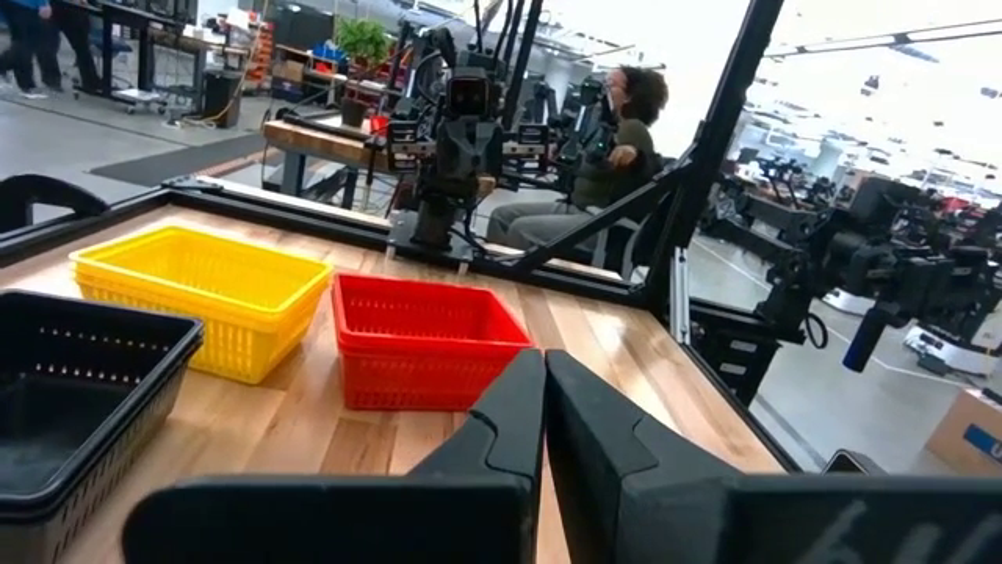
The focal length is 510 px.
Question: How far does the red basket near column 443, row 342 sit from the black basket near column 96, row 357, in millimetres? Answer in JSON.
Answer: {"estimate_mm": 227}

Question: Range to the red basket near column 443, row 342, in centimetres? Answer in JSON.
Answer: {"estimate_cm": 37.9}

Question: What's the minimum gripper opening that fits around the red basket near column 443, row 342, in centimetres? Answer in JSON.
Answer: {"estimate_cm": 14.5}

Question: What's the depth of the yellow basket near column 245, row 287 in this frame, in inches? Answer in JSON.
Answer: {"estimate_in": 18.3}

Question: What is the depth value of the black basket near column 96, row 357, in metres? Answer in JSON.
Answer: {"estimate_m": 0.326}

